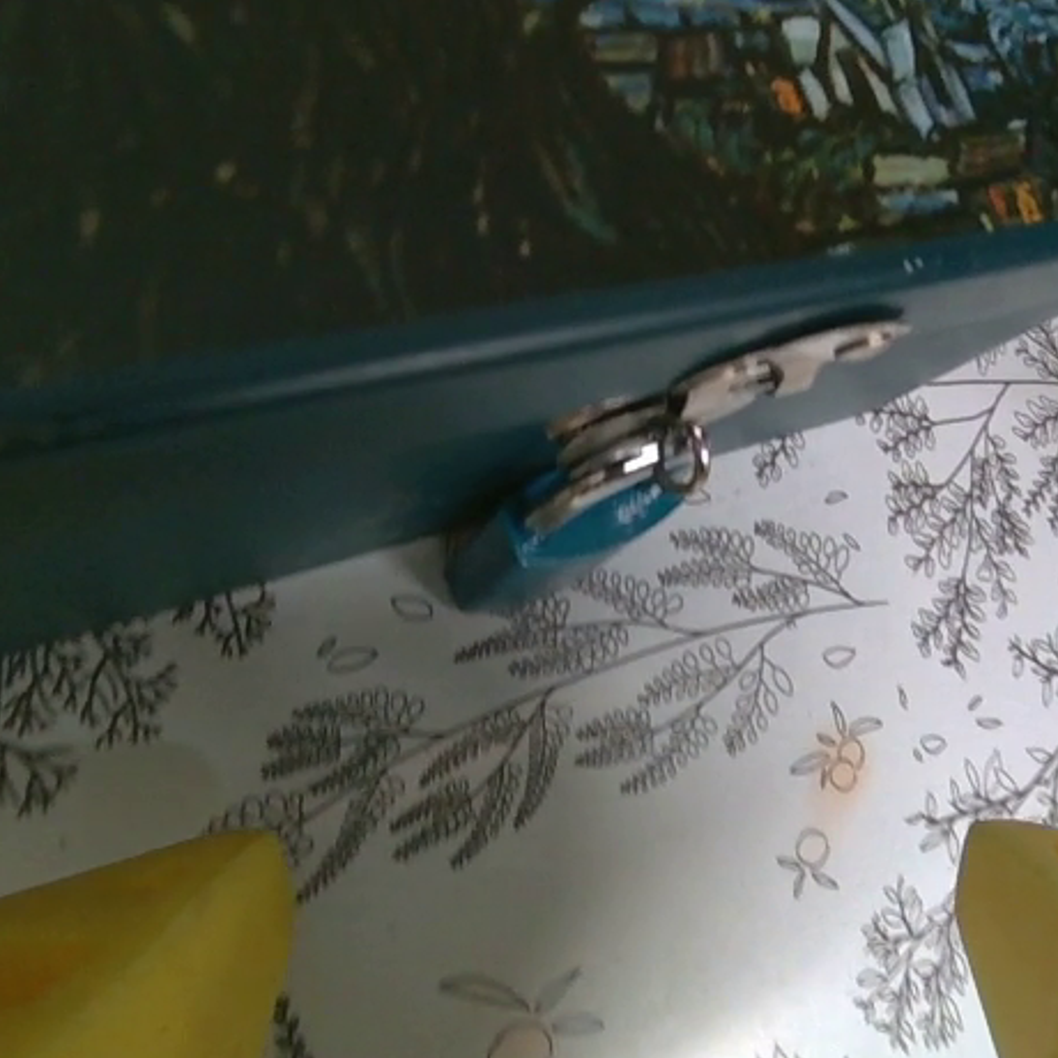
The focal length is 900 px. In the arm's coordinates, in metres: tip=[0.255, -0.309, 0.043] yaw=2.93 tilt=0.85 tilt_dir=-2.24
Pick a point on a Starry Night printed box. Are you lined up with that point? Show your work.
Starry Night printed box: pixel (244, 272)
Spot straight below the gripper: (528, 853)
Gap right in the image ≈ -0.044 m
Gap up in the image ≈ 0.030 m
Image right, in the arm's axes = (cos(yaw), sin(yaw)) = (cos(2.93), sin(2.93)) = (-0.978, 0.210)
Image up, in the arm's axes = (-sin(yaw), cos(yaw)) = (-0.210, -0.978)
Move = gap right · image right + gap up · image up = -0.044 · (-0.978, 0.210) + 0.030 · (-0.210, -0.978) = (0.037, -0.039) m
Goal = tip + move = (0.255, -0.309) + (0.037, -0.039) = (0.292, -0.348) m
Length of the move = √(0.037² + (-0.039)²) = 0.054 m
Lined up (within 0.02 m)? 0.054 ≥ 0.02, so no
